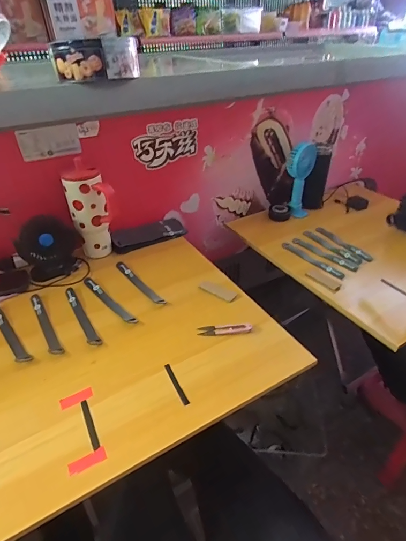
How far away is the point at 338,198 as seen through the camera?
1.16 m

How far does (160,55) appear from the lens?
2.24 meters

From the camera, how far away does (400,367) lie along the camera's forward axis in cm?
85.1

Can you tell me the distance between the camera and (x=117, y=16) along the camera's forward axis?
207.3 cm

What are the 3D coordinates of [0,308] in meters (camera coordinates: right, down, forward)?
(-0.426, 0.081, 0.703)

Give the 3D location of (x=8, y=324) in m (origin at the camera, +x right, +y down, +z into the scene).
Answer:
(-0.388, 0.109, 0.667)

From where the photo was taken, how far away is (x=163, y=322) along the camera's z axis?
66.5 cm

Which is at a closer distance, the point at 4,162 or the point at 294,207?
the point at 4,162

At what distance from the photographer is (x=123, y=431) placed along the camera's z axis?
48.6 cm

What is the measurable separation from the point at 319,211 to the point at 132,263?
2.351ft

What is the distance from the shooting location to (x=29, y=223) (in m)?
0.73

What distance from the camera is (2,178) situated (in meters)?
0.73

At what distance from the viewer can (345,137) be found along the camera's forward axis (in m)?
1.18

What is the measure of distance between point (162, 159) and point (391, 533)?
3.736 feet

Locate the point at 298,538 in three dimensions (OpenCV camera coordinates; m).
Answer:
(0.138, 0.389, 0.485)

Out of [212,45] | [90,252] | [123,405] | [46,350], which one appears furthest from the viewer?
[212,45]

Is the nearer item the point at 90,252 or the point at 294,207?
the point at 90,252

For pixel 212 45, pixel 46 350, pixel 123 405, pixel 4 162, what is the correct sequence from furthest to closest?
pixel 212 45 > pixel 4 162 > pixel 46 350 > pixel 123 405

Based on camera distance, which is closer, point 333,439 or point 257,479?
point 257,479

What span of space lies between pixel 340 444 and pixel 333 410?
10.2cm

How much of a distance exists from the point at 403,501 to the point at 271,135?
3.584 feet

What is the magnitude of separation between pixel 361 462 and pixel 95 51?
1.26 meters

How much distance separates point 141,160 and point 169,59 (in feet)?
5.86
